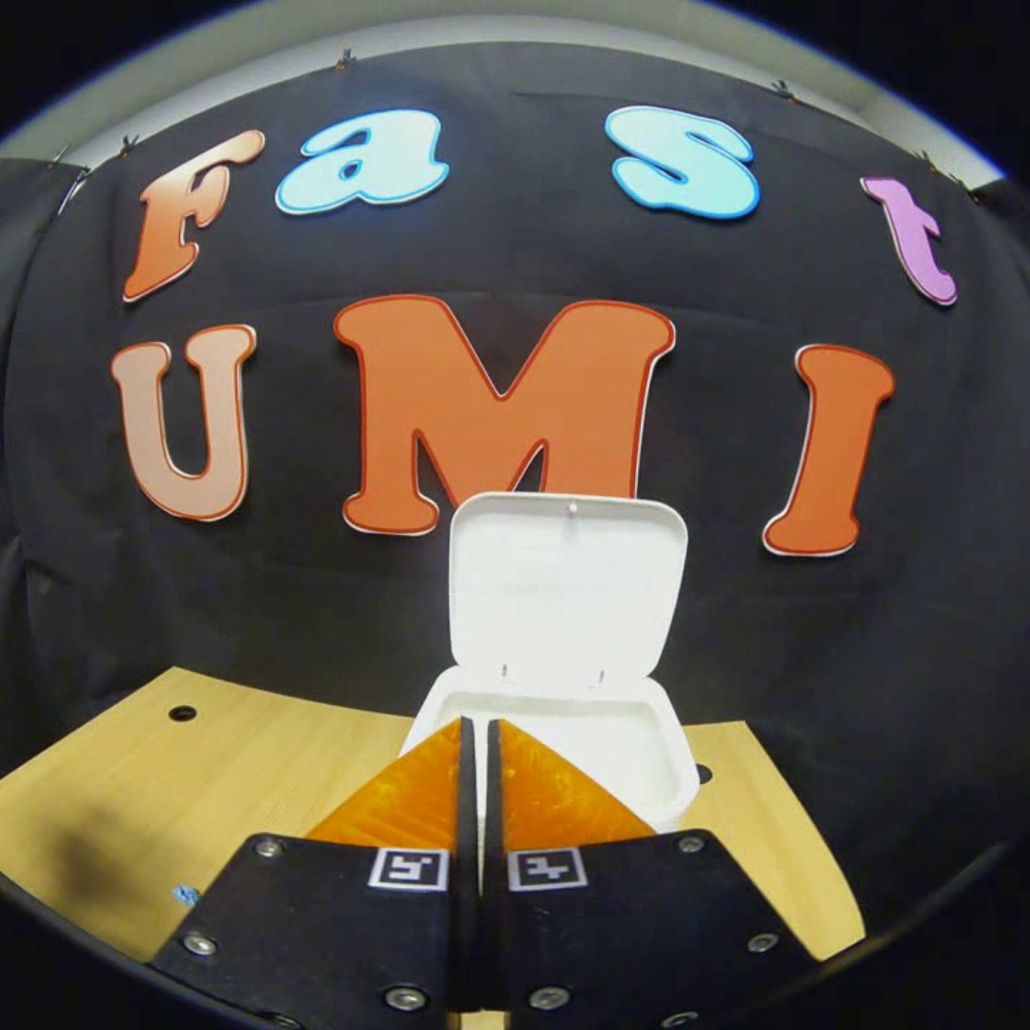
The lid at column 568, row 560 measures 0.184 m across.
